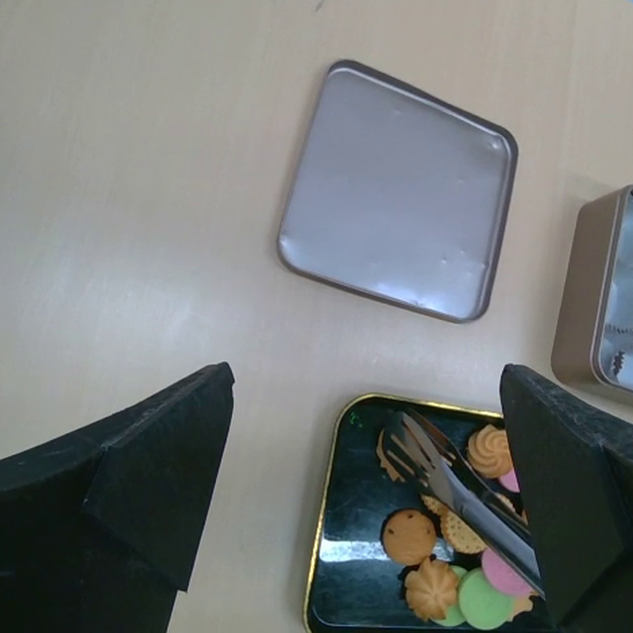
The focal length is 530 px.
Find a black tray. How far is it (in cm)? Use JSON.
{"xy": [354, 593], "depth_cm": 39.3}
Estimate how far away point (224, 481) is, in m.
0.38
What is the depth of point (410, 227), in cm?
44.7
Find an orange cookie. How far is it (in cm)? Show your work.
Pixel: (408, 531)
Edges: (396, 562), (421, 512)
Span in pixels = √((421 − 396)² + (562 − 512)²) = 56 px
Physical span ≈ 4.0 cm
Distance = focal length × physical span / span in pixels = 530 × 4.0 / 56 = 37.9 cm
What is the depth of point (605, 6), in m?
0.55
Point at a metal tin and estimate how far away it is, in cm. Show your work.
Pixel: (397, 208)
Edges: (301, 160), (504, 222)
Span in pixels = √((504 − 301)² + (222 − 160)²) = 212 px
Physical span ≈ 18.7 cm
Distance = focal length × physical span / span in pixels = 530 × 18.7 / 212 = 46.8 cm
